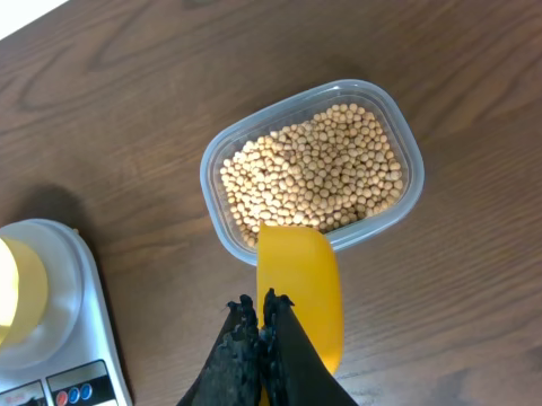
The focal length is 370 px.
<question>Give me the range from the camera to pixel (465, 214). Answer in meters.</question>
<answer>approximately 0.318m</answer>
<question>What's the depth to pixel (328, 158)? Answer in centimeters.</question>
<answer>approximately 29.2cm</answer>
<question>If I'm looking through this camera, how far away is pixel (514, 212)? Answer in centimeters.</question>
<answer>approximately 31.1cm</answer>
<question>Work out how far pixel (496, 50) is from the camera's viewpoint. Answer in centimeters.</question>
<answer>approximately 33.8cm</answer>
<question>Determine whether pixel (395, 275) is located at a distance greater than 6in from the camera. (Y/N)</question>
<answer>Y</answer>
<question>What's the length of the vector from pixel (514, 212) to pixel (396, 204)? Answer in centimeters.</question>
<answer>approximately 12.2cm</answer>
